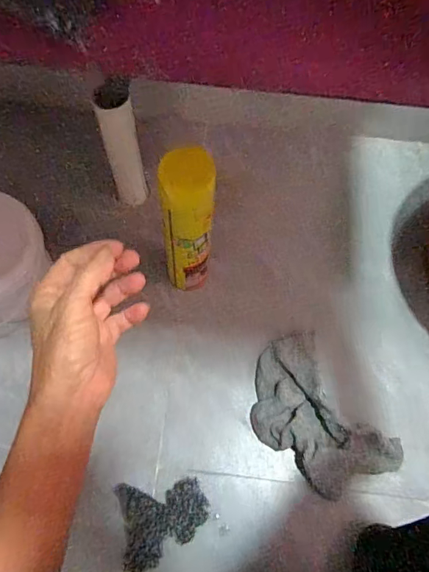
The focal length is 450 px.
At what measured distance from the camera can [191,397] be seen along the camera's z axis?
667mm

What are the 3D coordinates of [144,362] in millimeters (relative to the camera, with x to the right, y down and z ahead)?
(-106, 116, 669)

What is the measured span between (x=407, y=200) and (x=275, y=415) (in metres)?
0.449

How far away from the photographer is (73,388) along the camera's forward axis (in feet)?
0.902

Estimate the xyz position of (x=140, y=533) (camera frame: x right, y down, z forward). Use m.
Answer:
(-0.095, 0.318, 0.559)

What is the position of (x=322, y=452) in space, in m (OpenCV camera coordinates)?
(0.148, 0.229, 0.610)

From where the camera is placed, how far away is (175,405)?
0.661 meters

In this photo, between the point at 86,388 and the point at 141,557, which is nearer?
the point at 86,388

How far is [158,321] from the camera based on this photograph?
69.3 centimetres

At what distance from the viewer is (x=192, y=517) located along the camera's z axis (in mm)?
566

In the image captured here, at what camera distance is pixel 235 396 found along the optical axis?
0.668 meters

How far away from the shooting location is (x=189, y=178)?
0.491 m

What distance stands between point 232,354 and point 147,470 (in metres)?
0.209

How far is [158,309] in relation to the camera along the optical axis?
2.296 feet

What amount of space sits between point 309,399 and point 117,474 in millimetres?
293

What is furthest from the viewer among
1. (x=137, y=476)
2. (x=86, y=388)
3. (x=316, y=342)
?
(x=316, y=342)

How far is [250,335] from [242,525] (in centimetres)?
26.7

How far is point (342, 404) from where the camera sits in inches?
25.68

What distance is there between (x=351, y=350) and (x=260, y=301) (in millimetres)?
157

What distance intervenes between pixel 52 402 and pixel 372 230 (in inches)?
25.03

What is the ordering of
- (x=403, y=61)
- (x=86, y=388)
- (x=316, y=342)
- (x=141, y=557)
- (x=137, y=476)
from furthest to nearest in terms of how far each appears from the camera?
(x=316, y=342)
(x=137, y=476)
(x=141, y=557)
(x=403, y=61)
(x=86, y=388)

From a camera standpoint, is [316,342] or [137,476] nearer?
[137,476]

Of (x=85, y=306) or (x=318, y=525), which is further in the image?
(x=318, y=525)
